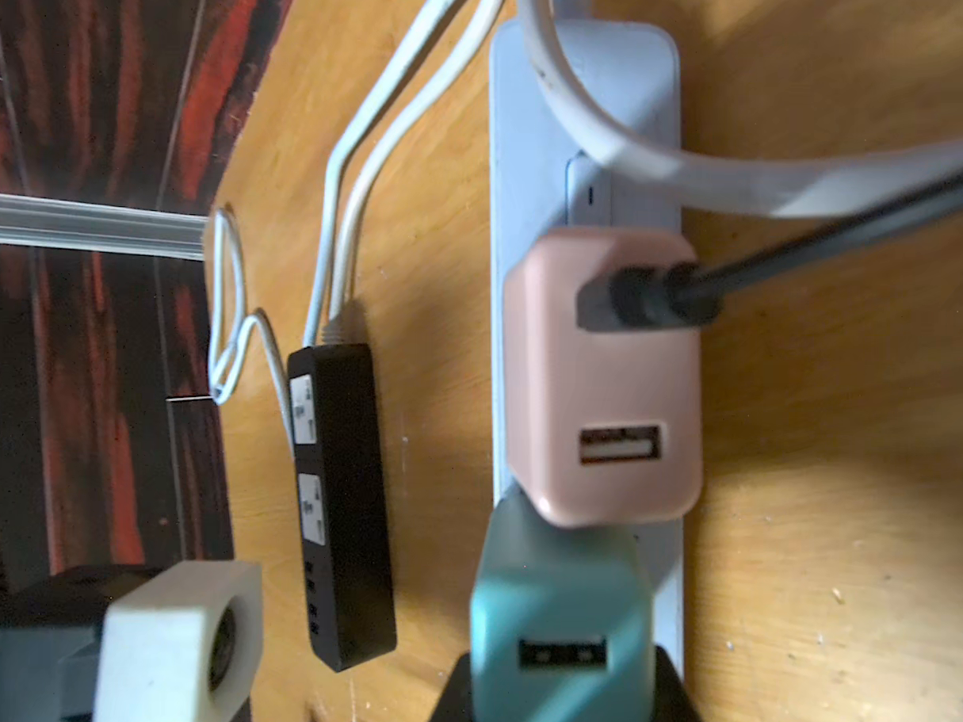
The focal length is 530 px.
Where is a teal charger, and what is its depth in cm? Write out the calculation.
Position in the image: (563, 655)
Edge pixels: (471, 670), (654, 667)
Size in pixels = sqrt((654 - 471)**2 + (670 - 667)**2) = 183 px
Actual size ~ 2.5 cm
Distance from the camera = focal length * actual size / size in pixels = 530 * 2.5 / 183 = 7.2 cm
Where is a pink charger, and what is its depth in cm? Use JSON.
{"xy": [601, 395], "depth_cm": 7.6}
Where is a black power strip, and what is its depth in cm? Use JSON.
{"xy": [337, 441], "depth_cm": 27.3}
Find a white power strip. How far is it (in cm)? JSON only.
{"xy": [553, 187], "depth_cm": 11.6}
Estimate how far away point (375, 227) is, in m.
0.275
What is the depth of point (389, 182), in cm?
26.1
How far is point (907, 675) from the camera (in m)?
0.106
